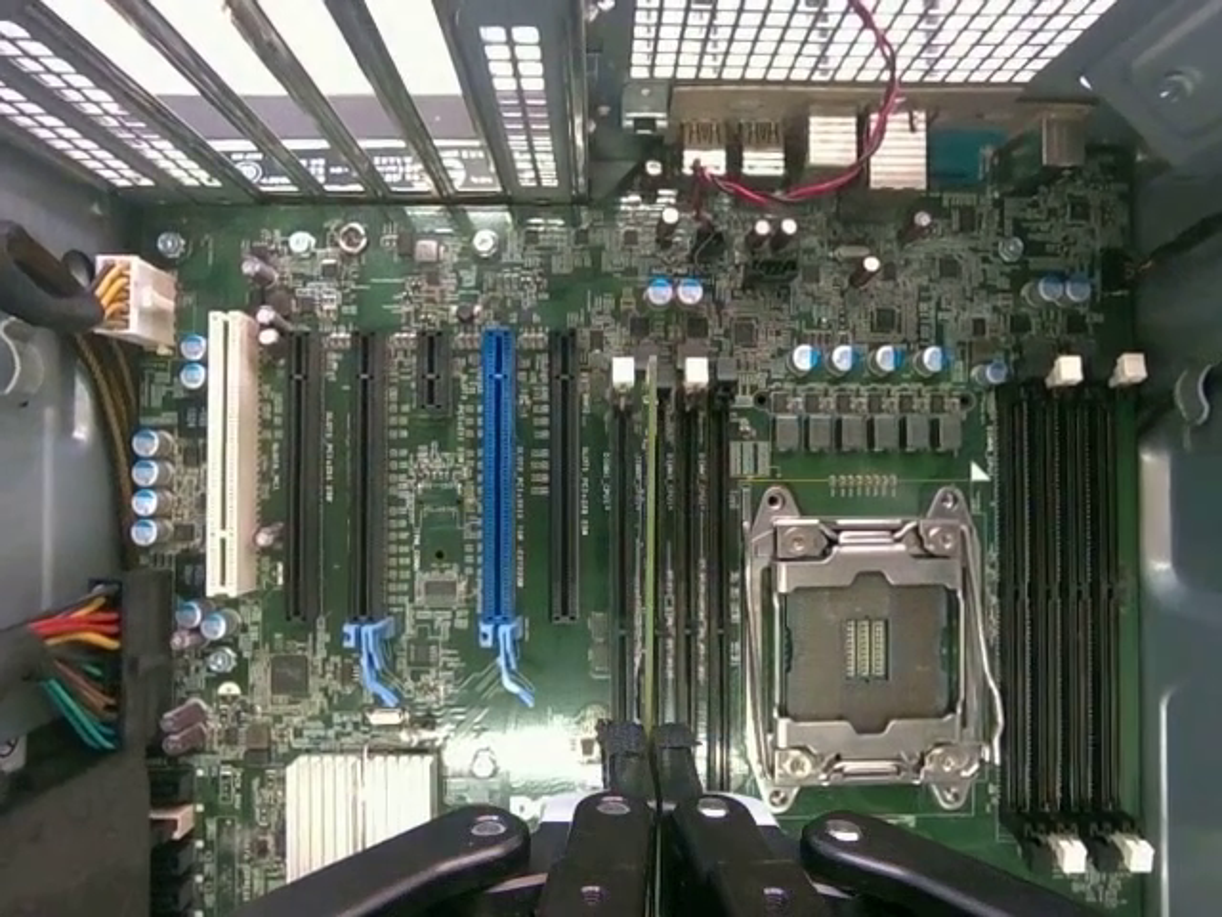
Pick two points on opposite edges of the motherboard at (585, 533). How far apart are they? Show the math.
True span ~ 31.7 cm
Opposite edges: (142, 535), (1135, 531)
Span in pixels = sqrt((1135 - 142)**2 + (535 - 531)**2) = 993 px
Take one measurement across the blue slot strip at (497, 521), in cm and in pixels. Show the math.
True span ~ 10.9 cm
Opposite edges: (488, 331), (506, 690)
Span in pixels = sqrt((506 - 488)**2 + (690 - 331)**2) = 359 px
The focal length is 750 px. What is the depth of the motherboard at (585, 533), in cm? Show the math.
Depth = focal length * true span / span in pixels = 750 * 31.7 / 993 = 23.9 cm
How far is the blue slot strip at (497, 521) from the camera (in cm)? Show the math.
Depth = focal length * true span / span in pixels = 750 * 10.9 / 359 = 22.8 cm
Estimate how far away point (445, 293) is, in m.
0.24
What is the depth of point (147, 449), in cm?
23.1
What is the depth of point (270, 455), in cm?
24.0
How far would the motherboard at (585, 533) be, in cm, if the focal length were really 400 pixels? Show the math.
Depth = focal length * true span / span in pixels = 400 * 31.7 / 993 = 12.8 cm
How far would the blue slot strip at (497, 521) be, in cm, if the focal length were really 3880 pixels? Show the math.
Depth = focal length * true span / span in pixels = 3880 * 10.9 / 359 = 117.8 cm
